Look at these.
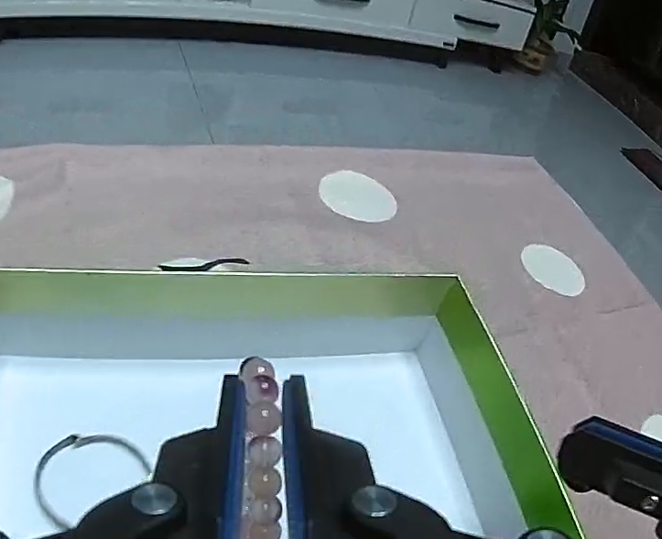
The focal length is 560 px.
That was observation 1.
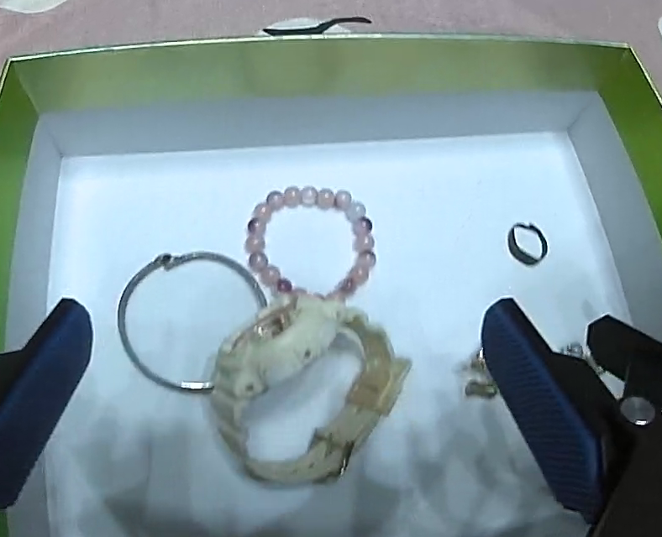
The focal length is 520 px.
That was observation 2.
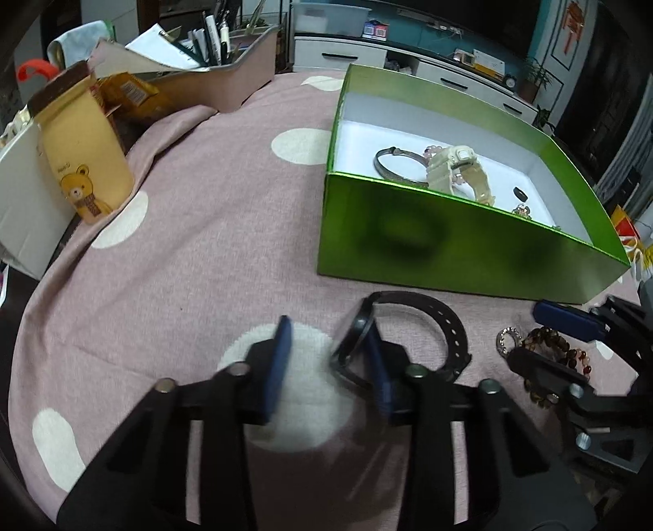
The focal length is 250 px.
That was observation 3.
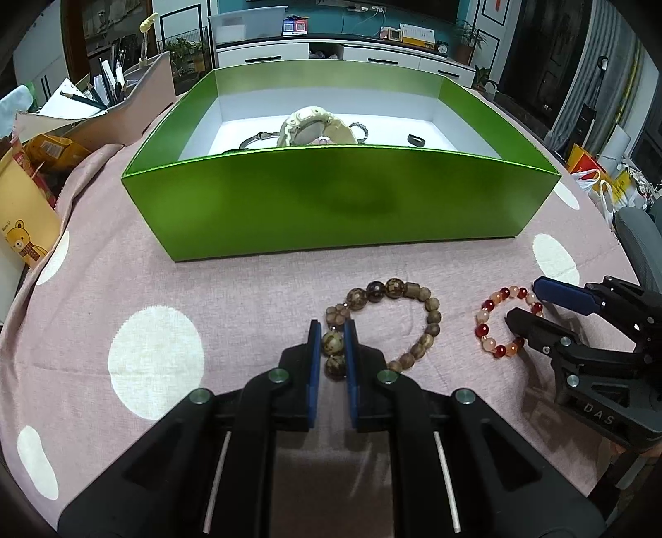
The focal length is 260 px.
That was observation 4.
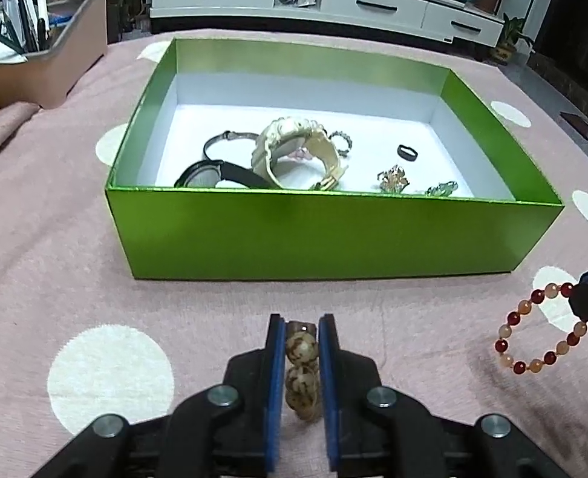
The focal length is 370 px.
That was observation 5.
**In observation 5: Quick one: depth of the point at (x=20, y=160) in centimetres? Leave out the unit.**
26.1

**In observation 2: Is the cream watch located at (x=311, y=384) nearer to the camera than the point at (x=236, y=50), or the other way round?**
point at (x=236, y=50)

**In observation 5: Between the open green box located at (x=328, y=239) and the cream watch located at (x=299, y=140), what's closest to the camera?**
open green box

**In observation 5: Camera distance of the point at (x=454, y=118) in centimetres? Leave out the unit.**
33.1

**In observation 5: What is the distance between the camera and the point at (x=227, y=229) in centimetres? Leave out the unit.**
18.2

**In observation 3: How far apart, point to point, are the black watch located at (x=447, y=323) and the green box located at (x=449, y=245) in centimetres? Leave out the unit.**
4.4

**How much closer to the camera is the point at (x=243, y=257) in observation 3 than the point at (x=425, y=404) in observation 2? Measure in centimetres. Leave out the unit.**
5.7

